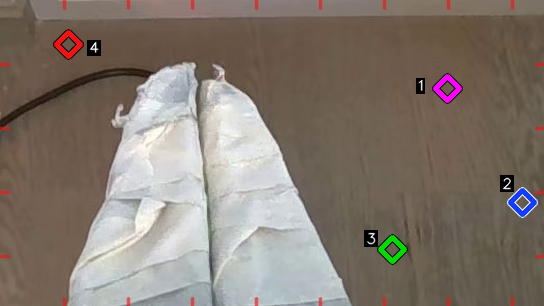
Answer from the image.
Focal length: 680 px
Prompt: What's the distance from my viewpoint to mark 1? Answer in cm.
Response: Somewhere near 85.3 cm.

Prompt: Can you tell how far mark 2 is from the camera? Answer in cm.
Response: 80.8 cm.

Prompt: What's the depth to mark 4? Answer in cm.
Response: Close to 82.0 cm.

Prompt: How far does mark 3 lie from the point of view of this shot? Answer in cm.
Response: That's 77.0 cm.

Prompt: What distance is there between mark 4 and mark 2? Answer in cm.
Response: ~55.4 cm

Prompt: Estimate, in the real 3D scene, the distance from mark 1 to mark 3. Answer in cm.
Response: Around 21.2 cm, point to point.

